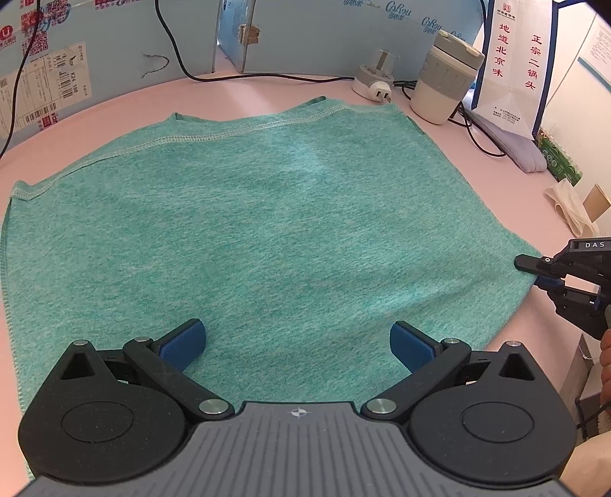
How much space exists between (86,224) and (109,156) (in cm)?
7.0

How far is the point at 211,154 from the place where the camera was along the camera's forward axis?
23.1cm

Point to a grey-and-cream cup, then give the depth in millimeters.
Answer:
[443,88], 325 millimeters

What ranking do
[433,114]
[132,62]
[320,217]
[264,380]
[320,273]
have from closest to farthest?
1. [264,380]
2. [320,273]
3. [320,217]
4. [132,62]
5. [433,114]

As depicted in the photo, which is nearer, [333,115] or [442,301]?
[442,301]

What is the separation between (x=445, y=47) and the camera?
28.2cm

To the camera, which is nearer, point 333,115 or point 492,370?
point 492,370

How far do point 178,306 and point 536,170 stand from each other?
0.69m

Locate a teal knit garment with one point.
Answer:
(267, 229)

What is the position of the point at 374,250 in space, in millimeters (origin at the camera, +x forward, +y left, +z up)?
(207, -57, 3)

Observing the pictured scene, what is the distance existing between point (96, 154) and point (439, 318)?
0.31m

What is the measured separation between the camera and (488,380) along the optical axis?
0.06m

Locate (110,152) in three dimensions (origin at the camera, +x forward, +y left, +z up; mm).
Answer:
(197, 160, 88)

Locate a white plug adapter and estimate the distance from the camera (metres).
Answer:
[374,80], 0.345 metres

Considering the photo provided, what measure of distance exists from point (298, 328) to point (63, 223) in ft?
0.60

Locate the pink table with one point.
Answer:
(237, 99)

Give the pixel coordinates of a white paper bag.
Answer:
[516, 65]

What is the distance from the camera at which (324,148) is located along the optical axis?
264mm

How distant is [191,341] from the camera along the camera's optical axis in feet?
0.40

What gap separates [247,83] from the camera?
12.83 inches

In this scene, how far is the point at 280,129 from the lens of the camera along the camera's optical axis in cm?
26.6

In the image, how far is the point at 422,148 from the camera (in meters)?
0.31
